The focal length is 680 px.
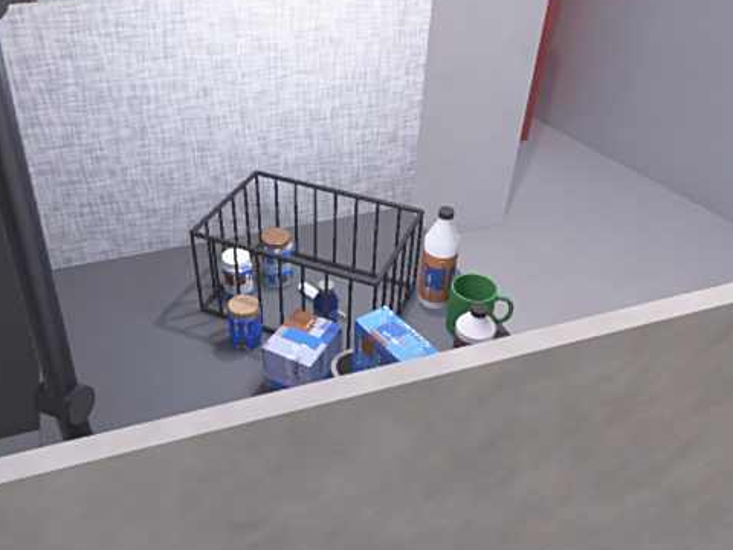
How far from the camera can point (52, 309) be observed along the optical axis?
884 mm

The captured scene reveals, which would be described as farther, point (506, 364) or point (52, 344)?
point (52, 344)

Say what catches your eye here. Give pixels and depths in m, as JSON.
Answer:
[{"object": "jar", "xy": [278, 245], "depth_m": 1.395}, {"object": "box", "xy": [301, 352], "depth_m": 1.181}]

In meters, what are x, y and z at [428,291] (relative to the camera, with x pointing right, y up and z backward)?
(0.126, -0.033, -1.415)

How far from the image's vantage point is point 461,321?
124.3 centimetres

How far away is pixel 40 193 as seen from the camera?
1375 millimetres

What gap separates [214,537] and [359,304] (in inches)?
37.49

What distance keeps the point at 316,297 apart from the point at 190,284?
0.334 metres

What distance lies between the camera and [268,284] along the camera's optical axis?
1461 millimetres

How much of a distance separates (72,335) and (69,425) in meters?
0.372

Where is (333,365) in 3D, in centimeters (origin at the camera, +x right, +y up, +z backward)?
(-6.0, -16.3, -122.2)

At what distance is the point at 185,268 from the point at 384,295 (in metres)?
0.511

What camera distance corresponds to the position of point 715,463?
0.737 metres

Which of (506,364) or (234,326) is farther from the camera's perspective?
(234,326)

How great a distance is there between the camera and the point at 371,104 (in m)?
1.547

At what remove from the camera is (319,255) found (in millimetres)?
1568

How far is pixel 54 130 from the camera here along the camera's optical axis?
51.72 inches
